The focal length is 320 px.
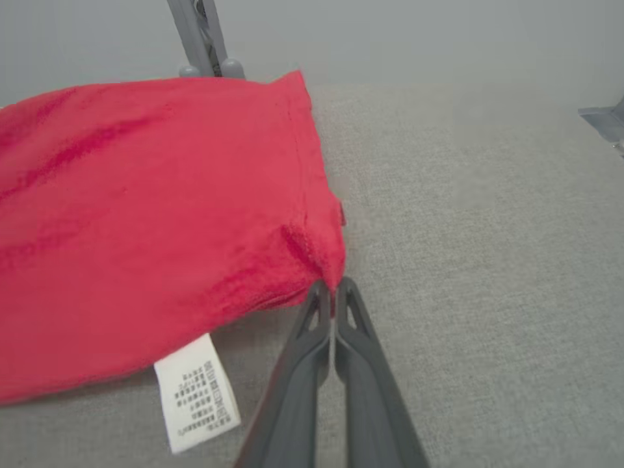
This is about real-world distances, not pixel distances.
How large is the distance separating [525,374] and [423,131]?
192mm

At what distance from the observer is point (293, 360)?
0.07m

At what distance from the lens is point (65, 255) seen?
18.2 cm

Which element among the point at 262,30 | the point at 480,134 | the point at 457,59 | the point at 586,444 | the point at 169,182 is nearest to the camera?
the point at 586,444

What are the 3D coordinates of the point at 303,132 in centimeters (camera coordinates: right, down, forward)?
(-0.5, -7.2, 23.5)

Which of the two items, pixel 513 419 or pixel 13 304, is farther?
pixel 13 304

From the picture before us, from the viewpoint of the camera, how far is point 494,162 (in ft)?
0.78

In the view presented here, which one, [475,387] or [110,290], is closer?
[475,387]

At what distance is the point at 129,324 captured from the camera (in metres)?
0.15

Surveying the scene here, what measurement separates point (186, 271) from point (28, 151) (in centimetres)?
16.1

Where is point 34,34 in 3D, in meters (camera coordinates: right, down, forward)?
(-0.433, -0.313, 0.523)

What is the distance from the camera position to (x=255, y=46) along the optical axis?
1.957ft

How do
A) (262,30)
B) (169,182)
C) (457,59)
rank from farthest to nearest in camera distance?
(457,59)
(262,30)
(169,182)

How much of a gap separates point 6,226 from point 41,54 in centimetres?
52.7

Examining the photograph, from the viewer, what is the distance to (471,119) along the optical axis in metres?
0.27

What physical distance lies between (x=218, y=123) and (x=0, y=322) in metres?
0.18

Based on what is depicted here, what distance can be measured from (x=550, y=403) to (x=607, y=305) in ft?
0.24

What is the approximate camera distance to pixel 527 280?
176 millimetres

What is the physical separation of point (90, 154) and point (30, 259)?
9.2 centimetres

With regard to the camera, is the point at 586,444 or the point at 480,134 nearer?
the point at 586,444

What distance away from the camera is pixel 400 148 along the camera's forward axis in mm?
247

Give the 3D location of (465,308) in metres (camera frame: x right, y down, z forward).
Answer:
(0.082, 0.040, 0.165)

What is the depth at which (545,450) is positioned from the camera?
0.13 m
